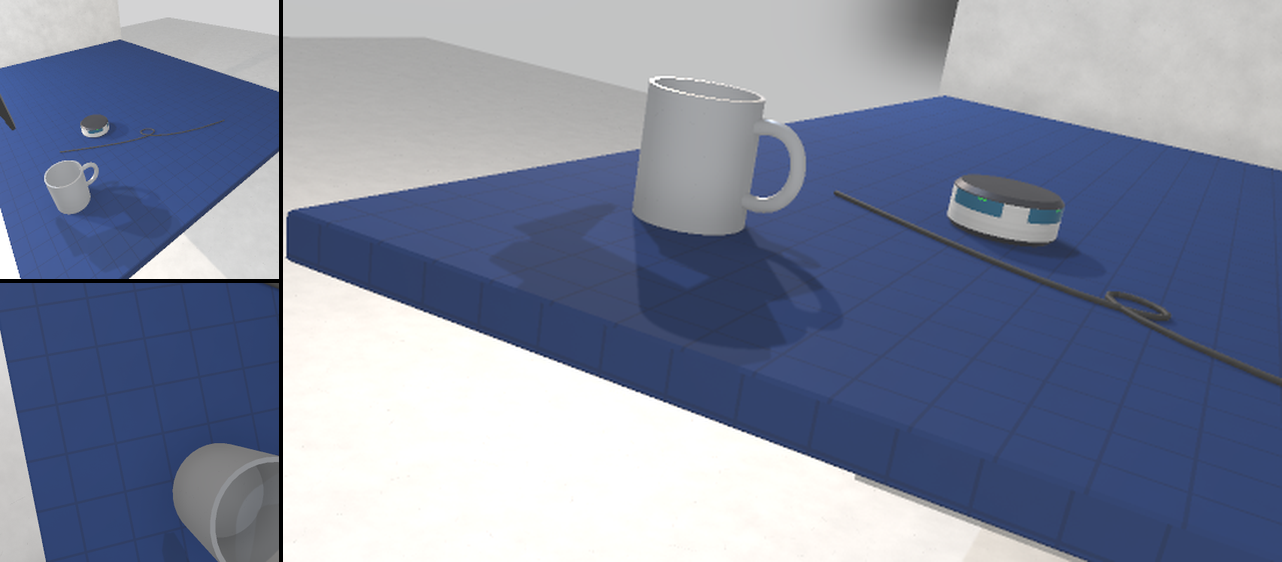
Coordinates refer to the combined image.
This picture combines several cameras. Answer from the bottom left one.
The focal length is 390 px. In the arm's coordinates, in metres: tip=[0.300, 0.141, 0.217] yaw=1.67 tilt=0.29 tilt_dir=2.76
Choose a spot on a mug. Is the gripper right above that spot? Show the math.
Mug: pixel (255, 506)
Where the gripper would land: (100, 457)
Gap right in the image ≈ 0.121 m
Gap up in the image ≈ -0.037 m
Image right, in the arm's axes = (cos(yaw), sin(yaw)) = (cos(1.67), sin(1.67)) = (-0.099, 0.995)
Image up, in the arm's axes = (-sin(yaw), cos(yaw)) = (-0.995, -0.099)
Move = gap right · image right + gap up · image up = 0.121 · (-0.099, 0.995) + (-0.037) · (-0.995, -0.099) = (0.025, 0.124) m
Target = tip + move = (0.300, 0.141) + (0.025, 0.124) = (0.325, 0.265) m
Length of the move = √(0.025² + 0.124²) = 0.126 m
Lined up (within 0.02 m)? 0.126 ≥ 0.02, so no
